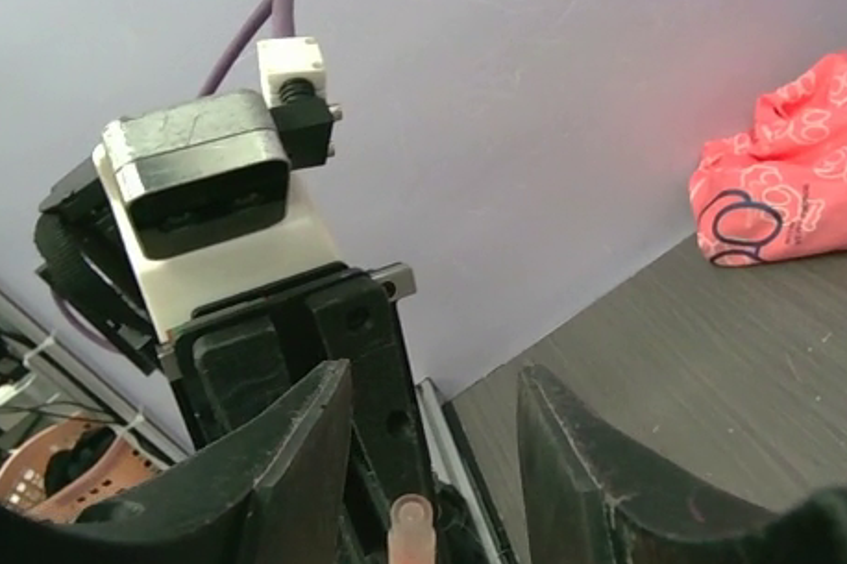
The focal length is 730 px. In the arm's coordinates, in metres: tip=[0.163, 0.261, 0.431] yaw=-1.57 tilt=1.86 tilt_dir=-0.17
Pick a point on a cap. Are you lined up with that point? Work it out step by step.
Cap: pixel (411, 563)
Going straight down, the gripper lands: below the picture
Error right in the picture ≈ -0.028 m
Error up in the picture ≈ -0.010 m (measured in the arm's xy plane; from this camera angle, the point appears above the landing spot)
Picture right, in the arm's axes = (cos(yaw), sin(yaw)) = (cos(-1.57), sin(-1.57)) = (0.001, -1.000)
Picture up, in the arm's axes = (-sin(yaw), cos(yaw)) = (1.000, 0.001)
Move = error right × picture right + error up × picture up = -0.028 × (0.001, -1.000) + (-0.010) × (1.000, 0.001) = (-0.010, 0.028) m
Goal = tip + move = (0.163, 0.261) + (-0.010, 0.028) = (0.153, 0.289) m
Distance to move = √((-0.010)² + 0.028²) = 0.030 m
Lined up (within 0.02 m)? 0.030 ≥ 0.02, so no
